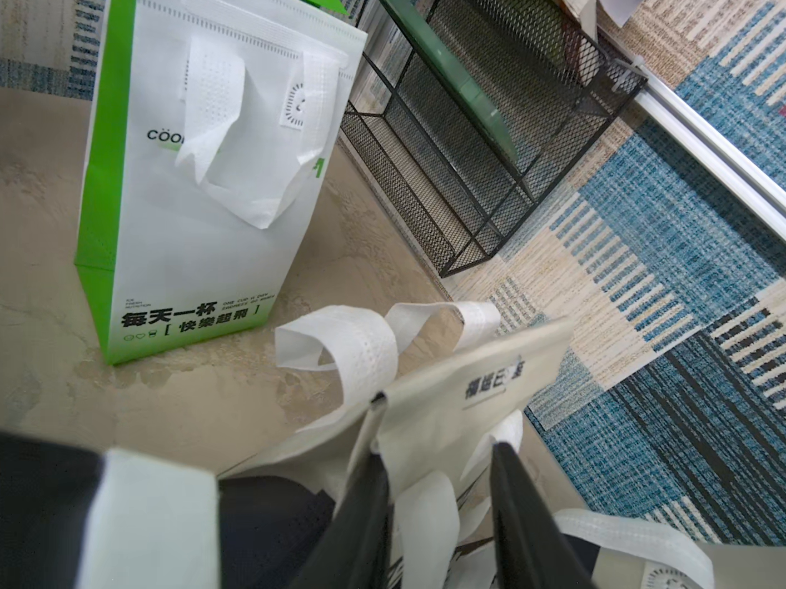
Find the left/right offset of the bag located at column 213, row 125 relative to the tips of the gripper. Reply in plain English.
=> The lateral offset of the bag located at column 213, row 125 from the gripper fingertips is 0.13 m left.
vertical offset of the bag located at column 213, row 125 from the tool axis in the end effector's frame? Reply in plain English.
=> According to the wrist camera, the bag located at column 213, row 125 sits relative to the claw's center line at 0.06 m up.
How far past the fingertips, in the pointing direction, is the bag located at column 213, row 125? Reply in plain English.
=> The approach-axis offset between the TCP and the bag located at column 213, row 125 is 0.15 m.
